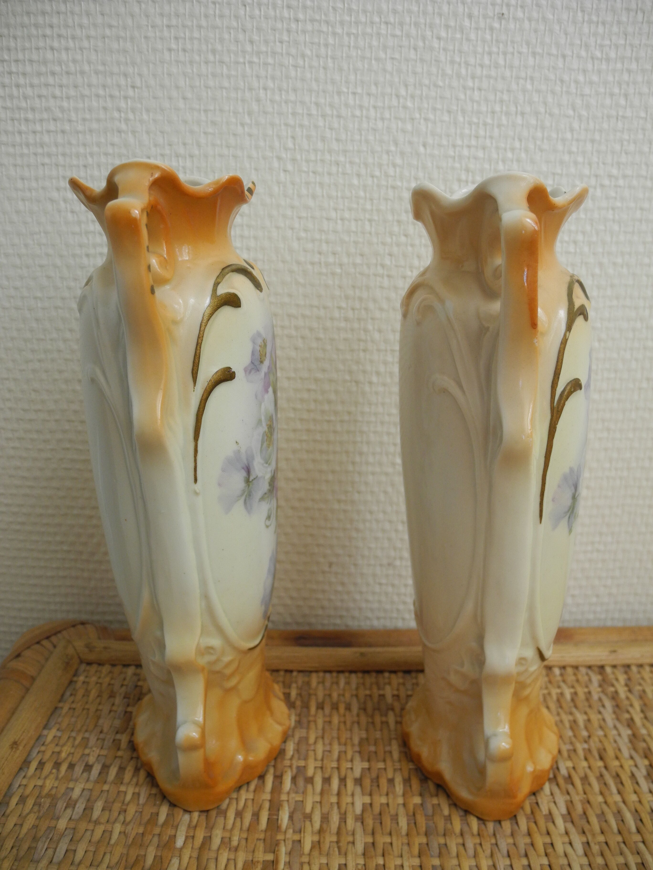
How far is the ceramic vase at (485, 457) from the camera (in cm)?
30.4
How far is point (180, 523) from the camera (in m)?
0.27
